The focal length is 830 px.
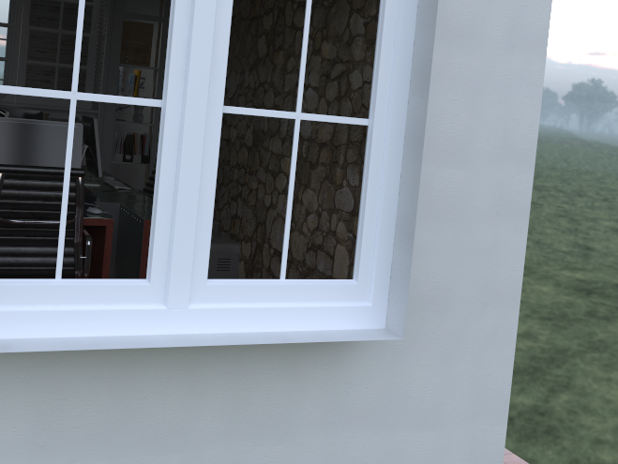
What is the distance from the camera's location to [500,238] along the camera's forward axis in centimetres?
331

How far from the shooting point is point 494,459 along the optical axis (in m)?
3.48

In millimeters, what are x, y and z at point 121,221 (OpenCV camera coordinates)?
(-1146, -64, 5087)

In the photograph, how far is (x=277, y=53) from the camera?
568 cm

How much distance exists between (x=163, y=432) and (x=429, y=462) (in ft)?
3.57

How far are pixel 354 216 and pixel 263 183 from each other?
138 cm

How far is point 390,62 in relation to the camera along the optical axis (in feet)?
9.30

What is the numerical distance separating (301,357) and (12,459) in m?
1.00

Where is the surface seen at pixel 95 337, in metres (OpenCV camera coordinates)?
(-0.64, 0.32, 2.55)

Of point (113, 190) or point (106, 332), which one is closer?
point (106, 332)

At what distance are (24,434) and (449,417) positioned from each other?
62.7 inches

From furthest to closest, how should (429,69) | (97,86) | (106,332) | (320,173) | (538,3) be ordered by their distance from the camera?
(97,86) > (320,173) > (538,3) > (429,69) > (106,332)

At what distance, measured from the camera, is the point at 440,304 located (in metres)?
3.24

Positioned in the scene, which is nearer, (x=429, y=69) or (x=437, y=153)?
(x=429, y=69)

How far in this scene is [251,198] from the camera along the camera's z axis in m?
6.06

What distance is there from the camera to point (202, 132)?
2.58 m

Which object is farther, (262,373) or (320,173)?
(320,173)

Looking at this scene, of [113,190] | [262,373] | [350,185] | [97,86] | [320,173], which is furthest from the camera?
[97,86]

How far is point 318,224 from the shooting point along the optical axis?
5.06 metres

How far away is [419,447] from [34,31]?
20.3ft

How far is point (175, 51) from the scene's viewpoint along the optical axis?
2515mm

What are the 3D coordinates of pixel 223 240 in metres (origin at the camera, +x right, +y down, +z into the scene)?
(-0.64, 0.06, 6.27)

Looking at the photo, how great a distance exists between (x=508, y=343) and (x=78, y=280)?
176 centimetres
